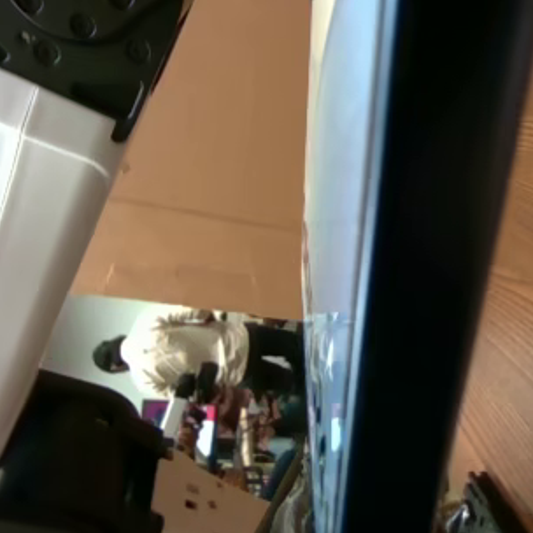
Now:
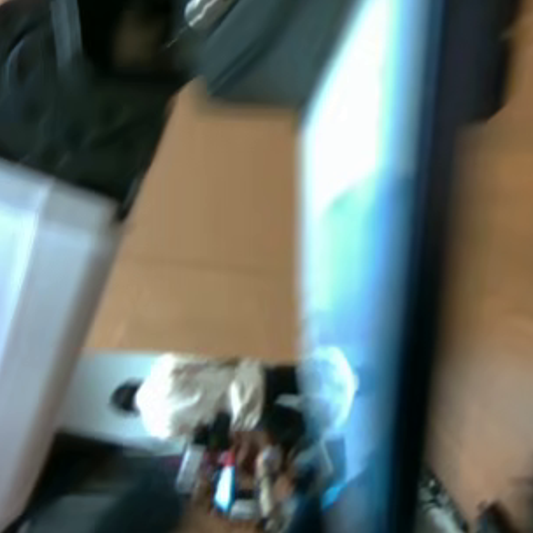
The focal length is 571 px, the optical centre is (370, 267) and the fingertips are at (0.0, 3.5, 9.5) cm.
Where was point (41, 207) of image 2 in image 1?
[26, 118]
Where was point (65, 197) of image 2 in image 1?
[54, 109]
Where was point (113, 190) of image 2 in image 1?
[111, 106]
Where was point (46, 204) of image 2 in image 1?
[32, 114]
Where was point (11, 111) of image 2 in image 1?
out of view
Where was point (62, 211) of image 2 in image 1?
[50, 124]
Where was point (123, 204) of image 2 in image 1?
[124, 122]
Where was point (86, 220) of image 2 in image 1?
[79, 137]
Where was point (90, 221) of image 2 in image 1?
[84, 139]
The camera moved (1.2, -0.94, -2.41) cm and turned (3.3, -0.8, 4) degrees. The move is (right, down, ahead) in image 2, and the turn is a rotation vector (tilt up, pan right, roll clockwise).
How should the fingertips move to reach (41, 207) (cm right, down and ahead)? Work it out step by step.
Same point in image 1: (26, 118)
Lens distortion: small
Corrected for the turn = (26, 118) rotated by (-3.3, 0.8, -4) degrees = (33, 177)
Parallax in y = 177 - 207 = -30 px
Pixels from centre = 177 - 267 = -90 px
Depth = (focal length * move down - pixels from centre * move ahead) / parallax = (571 * (-0.94) - (-90) * (-2.41)) / (-30) = (-536.74 - 216.9) / (-30) = -753.64 / (-30) = 25.1 cm
Right of the camera ≈ -14.6 cm
Down from the camera ≈ -2.7 cm
Offset = (right, down, depth) - fingertips = (-14.6, -2.7, 25.1) - (0.0, 3.5, 9.5) = (-14.6, -6.2, 15.6) cm
Between the fingers? no
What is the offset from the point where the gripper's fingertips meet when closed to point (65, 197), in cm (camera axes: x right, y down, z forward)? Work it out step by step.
Same point in image 1: (54, 109)
Lens distortion: small
Corrected for the turn = (54, 109) rotated by (-3.3, 0.8, -4) degrees = (59, 166)
Parallax in y = 166 - 197 = -31 px
Pixels from centre = 166 - 267 = -101 px
Depth = (focal length * move down - pixels from centre * move ahead) / parallax = (571 * (-0.94) - (-101) * (-2.41)) / (-31) = (-536.74 - 243.41) / (-31) = -780.15 / (-31) = 25.2 cm
Right of the camera = (x - centre x) * depth / focal length = (65 - 370) * 25.2 / 571 = -13.5 cm
Down from the camera = (y - centre y) * depth / focal length = (197 - 267) * 25.2 / 571 = -3.1 cm
Offset = (right, down, depth) - fingertips = (-13.5, -3.1, 25.2) - (0.0, 3.5, 9.5) = (-13.5, -6.6, 15.7) cm
Between the fingers? no
